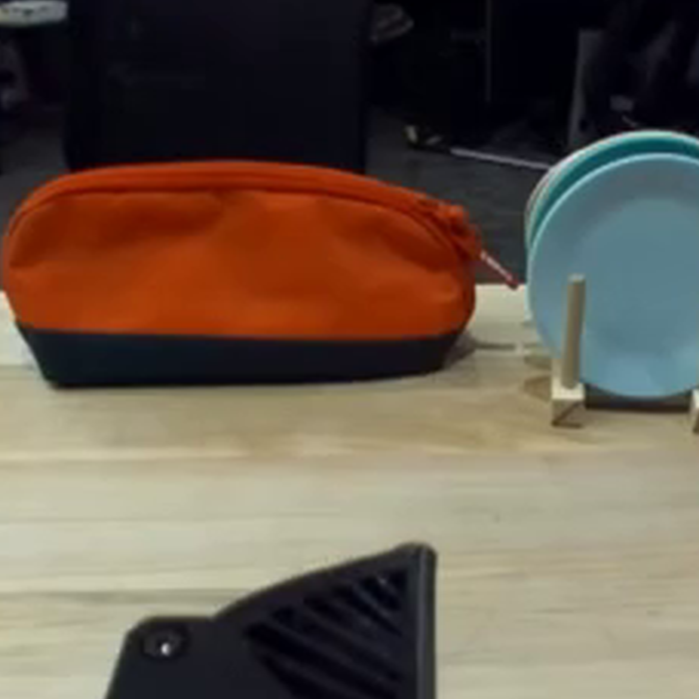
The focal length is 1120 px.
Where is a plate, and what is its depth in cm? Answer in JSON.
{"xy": [657, 225], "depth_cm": 50.7}
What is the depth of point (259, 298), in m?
0.554
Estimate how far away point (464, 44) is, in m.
3.406
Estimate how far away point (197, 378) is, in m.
0.574
